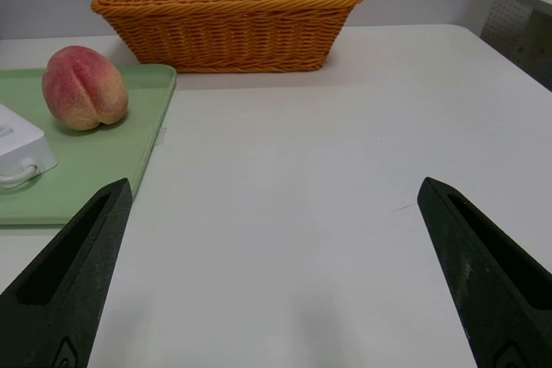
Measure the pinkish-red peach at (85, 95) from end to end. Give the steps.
Physical size ≈ 7.0 cm
Endpoints: (73, 46), (93, 127)
Size in pixels = √((93 - 73)² + (127 - 46)²) = 83 px
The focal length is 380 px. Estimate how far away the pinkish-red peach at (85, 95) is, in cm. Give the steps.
Depth = focal length × physical size / size in pixels = 380 × 7.0 / 83 = 32.0 cm
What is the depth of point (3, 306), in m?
0.070
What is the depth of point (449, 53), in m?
0.460
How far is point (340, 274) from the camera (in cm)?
22.4
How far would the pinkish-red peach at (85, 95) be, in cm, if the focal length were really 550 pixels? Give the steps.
Depth = focal length × physical size / size in pixels = 550 × 7.0 / 83 = 46.4 cm
